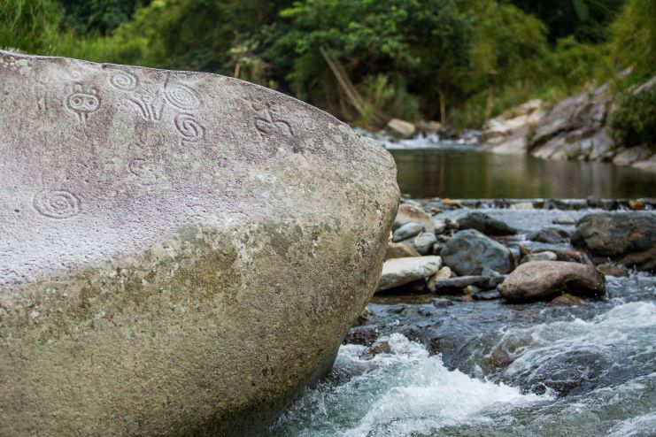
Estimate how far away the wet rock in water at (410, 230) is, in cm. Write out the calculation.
Edges: (391, 239), (424, 227)
Physical size ≈ 33.3 cm
Size in pixels = √((424 - 391)² + (239 - 227)²) = 35 px
Focal length ≈ 780 px
Distance = focal length · physical size / size in pixels = 780 · 33.3 / 35 = 742.1 cm
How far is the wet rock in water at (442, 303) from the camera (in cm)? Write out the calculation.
Edges: (431, 303), (453, 303)
Physical size ≈ 15.4 cm
Size in pixels = 453 - 431 = 22 px
Distance = focal length · physical size / size in pixels = 780 · 15.4 / 22 = 546.0 cm
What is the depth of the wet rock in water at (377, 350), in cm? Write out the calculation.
Edges: (360, 356), (391, 347)
Physical size ≈ 18.6 cm
Size in pixels = √((391 - 360)² + (356 - 347)²) = 32 px
Distance = focal length · physical size / size in pixels = 780 · 18.6 / 32 = 453.4 cm
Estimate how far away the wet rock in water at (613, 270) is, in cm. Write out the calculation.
Edges: (597, 267), (628, 271)
Physical size ≈ 25.4 cm
Size in pixels = √((628 - 597)² + (271 - 267)²) = 31 px
Distance = focal length · physical size / size in pixels = 780 · 25.4 / 31 = 639.1 cm
